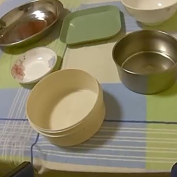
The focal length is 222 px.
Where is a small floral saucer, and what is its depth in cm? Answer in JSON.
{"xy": [33, 65], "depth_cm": 46.3}
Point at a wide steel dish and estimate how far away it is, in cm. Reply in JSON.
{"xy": [26, 21], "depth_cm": 58.3}
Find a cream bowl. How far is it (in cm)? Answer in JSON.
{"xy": [66, 106], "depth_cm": 37.1}
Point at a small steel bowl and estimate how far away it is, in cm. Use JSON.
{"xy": [147, 61], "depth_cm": 39.3}
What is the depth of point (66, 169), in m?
0.314
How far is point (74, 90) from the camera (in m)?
0.383
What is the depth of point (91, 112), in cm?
29.5
